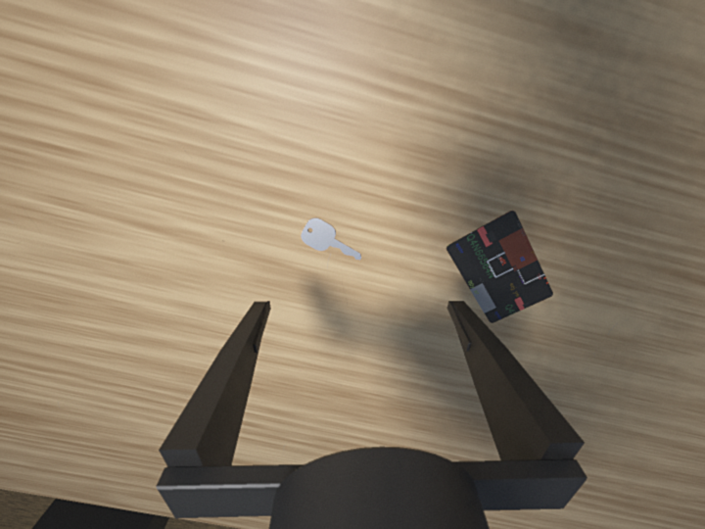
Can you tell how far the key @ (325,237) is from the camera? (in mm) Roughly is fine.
234 millimeters
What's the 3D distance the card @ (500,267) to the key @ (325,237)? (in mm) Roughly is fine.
137 millimeters
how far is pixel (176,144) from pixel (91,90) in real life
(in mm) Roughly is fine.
56 millimeters
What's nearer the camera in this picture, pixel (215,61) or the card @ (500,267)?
pixel (215,61)
